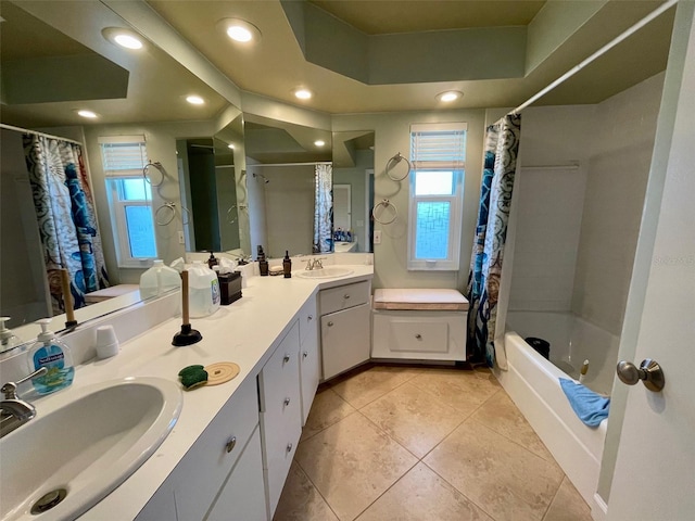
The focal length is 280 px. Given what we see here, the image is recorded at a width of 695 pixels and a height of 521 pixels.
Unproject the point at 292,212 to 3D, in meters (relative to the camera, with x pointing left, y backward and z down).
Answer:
(0.45, -2.30, -0.40)

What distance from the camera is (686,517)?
60 cm

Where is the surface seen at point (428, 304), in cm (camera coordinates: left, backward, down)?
(-63, -218, 34)

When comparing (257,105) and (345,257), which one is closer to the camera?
(257,105)

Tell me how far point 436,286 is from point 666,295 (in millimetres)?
1877

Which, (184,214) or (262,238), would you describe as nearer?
(184,214)

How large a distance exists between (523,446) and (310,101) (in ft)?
8.64

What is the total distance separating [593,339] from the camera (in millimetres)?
2170

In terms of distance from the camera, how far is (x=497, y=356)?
2062 millimetres

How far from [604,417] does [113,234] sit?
2.14 meters

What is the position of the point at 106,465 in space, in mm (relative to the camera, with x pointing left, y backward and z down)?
(560, -646, 476)

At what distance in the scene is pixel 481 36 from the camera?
1706 millimetres

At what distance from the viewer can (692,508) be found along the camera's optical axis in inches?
23.0

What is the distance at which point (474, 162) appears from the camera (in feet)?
7.67

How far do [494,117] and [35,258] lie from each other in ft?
9.15

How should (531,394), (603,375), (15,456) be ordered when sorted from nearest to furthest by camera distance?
(15,456) → (531,394) → (603,375)

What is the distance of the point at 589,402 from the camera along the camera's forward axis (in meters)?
1.29

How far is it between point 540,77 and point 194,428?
243 centimetres

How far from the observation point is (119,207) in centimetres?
104

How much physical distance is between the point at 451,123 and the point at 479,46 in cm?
60

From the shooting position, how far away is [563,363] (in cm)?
231

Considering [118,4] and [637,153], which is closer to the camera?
[118,4]

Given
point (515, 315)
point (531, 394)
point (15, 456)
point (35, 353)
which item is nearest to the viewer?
point (15, 456)
